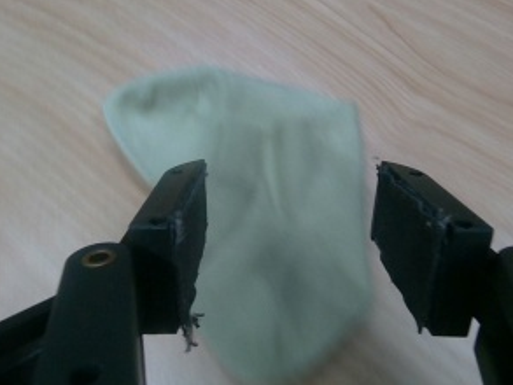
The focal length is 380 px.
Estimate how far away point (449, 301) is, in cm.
7.2
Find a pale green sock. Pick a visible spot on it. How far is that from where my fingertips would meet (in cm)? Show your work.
Where the fingertips would meet: at (283, 196), depth ~ 11.2 cm
Pale green sock: at (282, 282), depth ~ 14.3 cm
Ahead = object depth - fingertip depth = 14.3 - 11.2 = 3.1 cm
Right of the fingertips ~ 0.2 cm
Down from the fingertips ~ 3.4 cm
Straight-line distance = sqrt(ahead**2 + right**2 + down**2) = sqrt(3.1**2 + 0.2**2 + 3.4**2) = 4.6 cm
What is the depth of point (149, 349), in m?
0.14
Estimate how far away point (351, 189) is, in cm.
15.8
